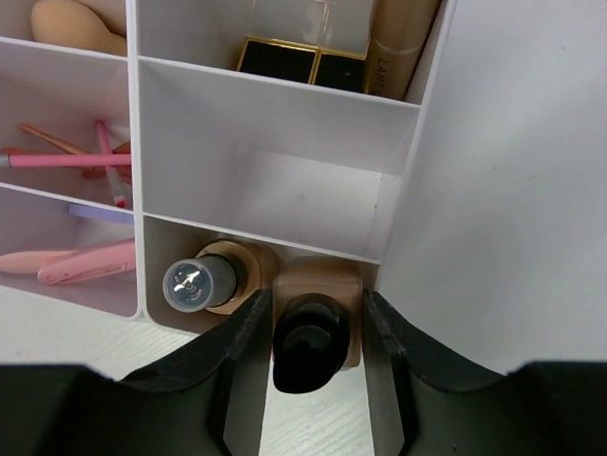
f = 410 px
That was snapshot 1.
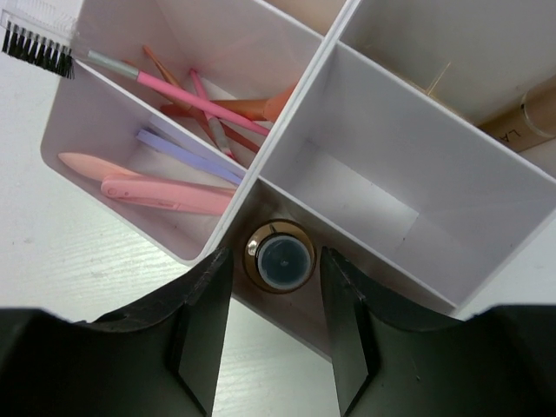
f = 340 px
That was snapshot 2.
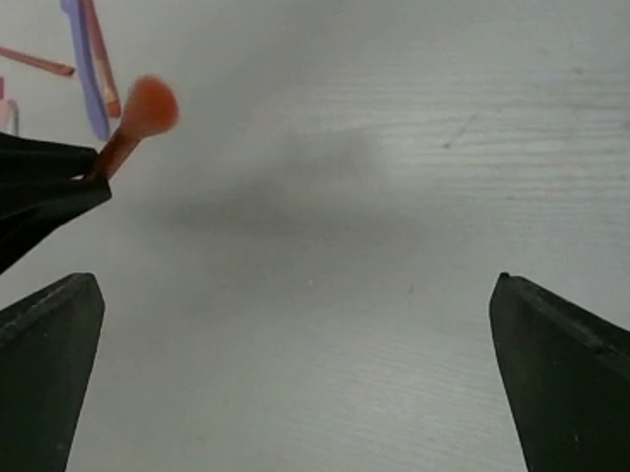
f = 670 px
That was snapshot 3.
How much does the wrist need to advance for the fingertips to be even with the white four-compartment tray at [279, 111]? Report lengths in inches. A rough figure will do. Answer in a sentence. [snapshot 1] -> In the gripper's forward direction, the gap from the tips to the white four-compartment tray at [279, 111] measures 2 inches.
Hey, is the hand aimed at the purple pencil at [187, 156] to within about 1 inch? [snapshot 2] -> no
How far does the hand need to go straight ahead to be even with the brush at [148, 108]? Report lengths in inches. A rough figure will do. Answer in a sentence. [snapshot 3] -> Along the tool axis, the brush at [148, 108] sits beyond the tool tip by 5 inches.
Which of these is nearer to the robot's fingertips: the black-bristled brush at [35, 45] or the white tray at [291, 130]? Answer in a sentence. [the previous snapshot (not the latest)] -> Comparing the black-bristled brush at [35, 45] with the white tray at [291, 130], the fingertips are nearer to the white tray.
